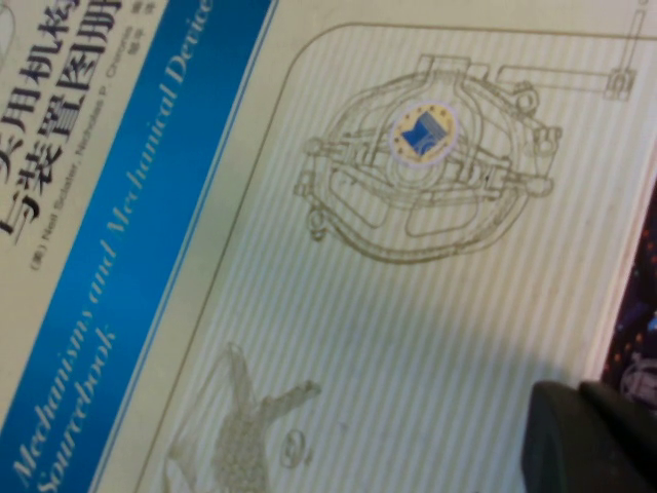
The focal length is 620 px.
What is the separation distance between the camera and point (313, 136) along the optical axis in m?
0.16

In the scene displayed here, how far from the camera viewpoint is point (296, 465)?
142mm

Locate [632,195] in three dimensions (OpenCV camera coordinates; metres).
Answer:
(0.060, -0.013, 0.124)

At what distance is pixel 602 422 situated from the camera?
0.317 feet

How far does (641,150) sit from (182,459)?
0.414 ft

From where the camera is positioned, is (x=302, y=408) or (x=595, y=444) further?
(x=302, y=408)

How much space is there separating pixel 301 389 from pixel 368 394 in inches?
0.68

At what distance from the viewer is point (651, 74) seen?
0.420 ft

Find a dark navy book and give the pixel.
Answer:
(642, 309)

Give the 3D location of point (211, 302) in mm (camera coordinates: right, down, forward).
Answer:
(-30, 11, 164)

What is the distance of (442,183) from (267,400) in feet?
0.22

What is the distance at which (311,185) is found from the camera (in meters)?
0.16

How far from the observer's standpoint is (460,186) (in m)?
0.14

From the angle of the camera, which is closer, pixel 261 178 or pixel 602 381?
pixel 602 381

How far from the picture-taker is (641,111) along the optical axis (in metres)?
0.13

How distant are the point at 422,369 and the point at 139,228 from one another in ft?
0.31

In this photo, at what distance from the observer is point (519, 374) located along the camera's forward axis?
0.409 ft

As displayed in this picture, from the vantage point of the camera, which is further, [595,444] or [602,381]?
[602,381]
